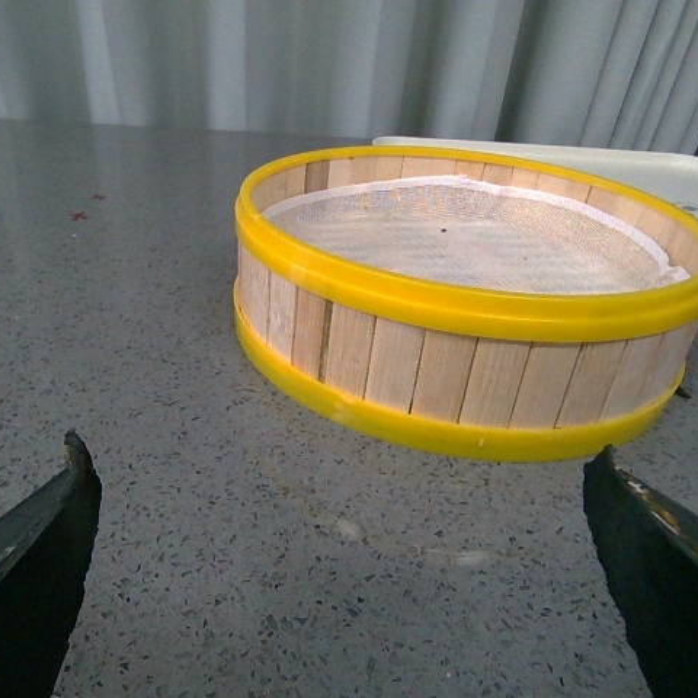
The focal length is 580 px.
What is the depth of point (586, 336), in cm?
18.9
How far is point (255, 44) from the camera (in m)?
0.67
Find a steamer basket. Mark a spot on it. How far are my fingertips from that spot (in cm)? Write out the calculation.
Where the fingertips would meet: pixel (335, 479), depth ≈ 10.2 cm
Steamer basket: pixel (486, 374), depth ≈ 19.9 cm
Ahead = object depth - fingertip depth = 19.9 - 10.2 = 9.7 cm
Right of the fingertips ≈ 6.0 cm
Down from the fingertips ≈ -1.6 cm
Straight-line distance = √(ahead² + right² + down²) = √(9.7² + 6.0² + (-1.6)²) = 11.5 cm
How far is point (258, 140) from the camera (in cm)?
70.0
